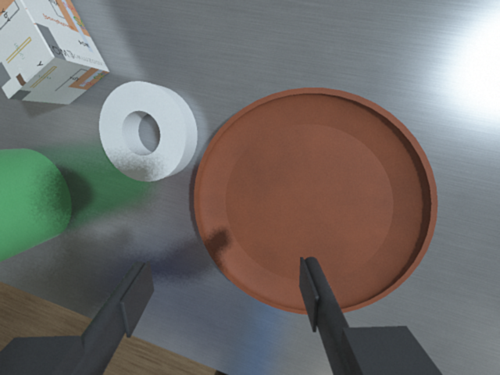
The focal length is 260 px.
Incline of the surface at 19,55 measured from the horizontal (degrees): 0°
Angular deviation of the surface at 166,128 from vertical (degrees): 90°
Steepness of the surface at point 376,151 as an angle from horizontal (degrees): 13°
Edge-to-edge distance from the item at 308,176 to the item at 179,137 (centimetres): 1.2 centimeters
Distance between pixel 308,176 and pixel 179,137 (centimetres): 9.5 centimeters
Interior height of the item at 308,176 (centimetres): 1.0 centimeters
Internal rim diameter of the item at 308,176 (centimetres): 15.5 centimeters
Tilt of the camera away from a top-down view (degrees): 19°
